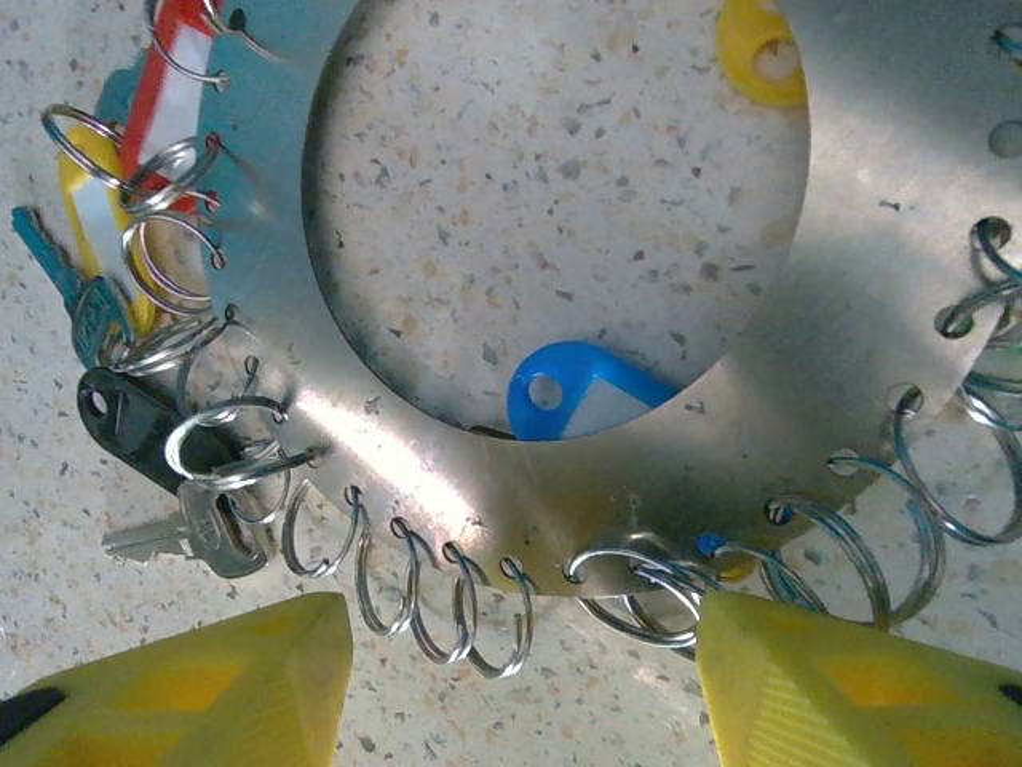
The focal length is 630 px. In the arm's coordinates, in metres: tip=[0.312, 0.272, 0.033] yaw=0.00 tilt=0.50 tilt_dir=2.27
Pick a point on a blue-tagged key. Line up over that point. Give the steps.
Blue-tagged key: at (98, 310)
Going straight down, the gripper lands at: (555, 579)
Error right in the image ~ -0.111 m
Error up in the image ~ 0.049 m
Image right, in the arm's axes = (cos(yaw), sin(yaw)) = (cos(0.00), sin(0.00)) = (1.000, 0.000)
Image up, in the arm's axes = (-sin(yaw), cos(yaw)) = (0.000, 1.000)
Move = error right * image right + error up * image up = -0.111 * (1.000, 0.000) + 0.049 * (0.000, 1.000) = (-0.111, 0.049) m
Target = tip + move = (0.312, 0.272) + (-0.111, 0.049) = (0.201, 0.321) m
Length of the move = sqrt((-0.111)**2 + 0.049**2) = 0.121 m
Lined up before moving (within 0.02 m)? 0.121 >= 0.02, so no
